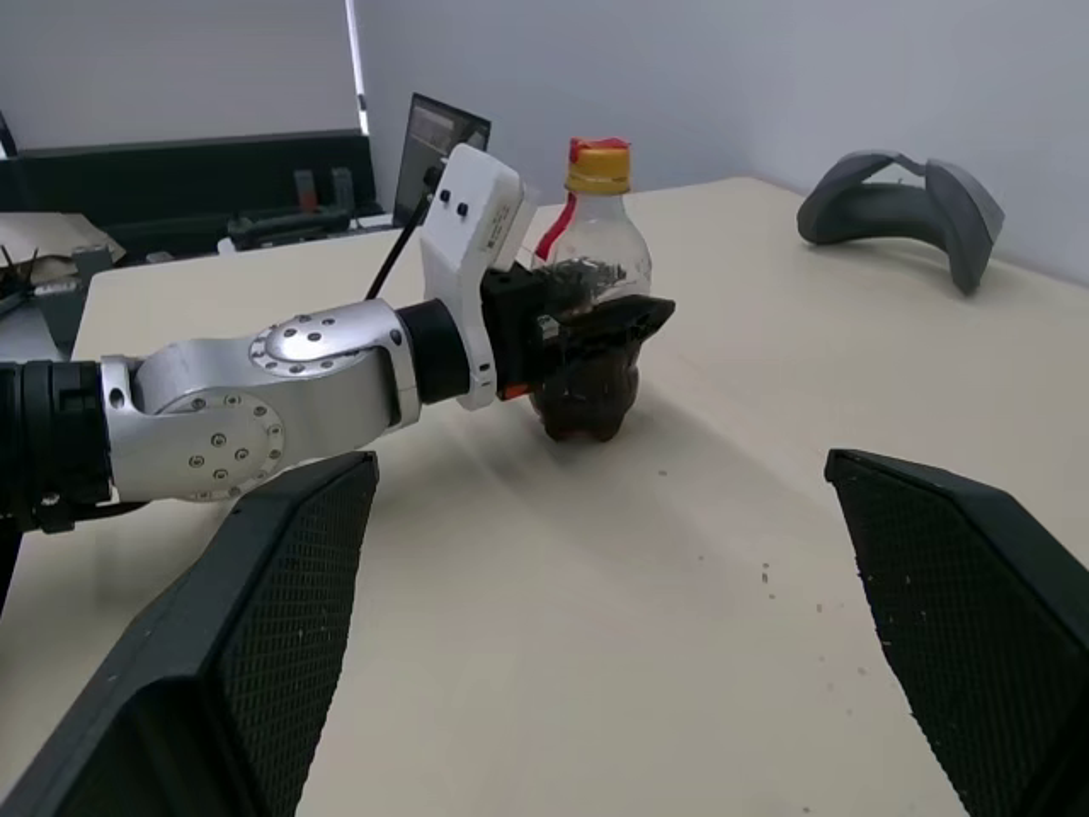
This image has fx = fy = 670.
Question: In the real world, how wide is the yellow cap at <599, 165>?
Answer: Approximately 3.0 centimetres

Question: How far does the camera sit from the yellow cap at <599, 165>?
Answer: Approximately 32.9 centimetres

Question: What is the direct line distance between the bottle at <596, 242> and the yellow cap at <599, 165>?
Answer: Approximately 3.7 centimetres

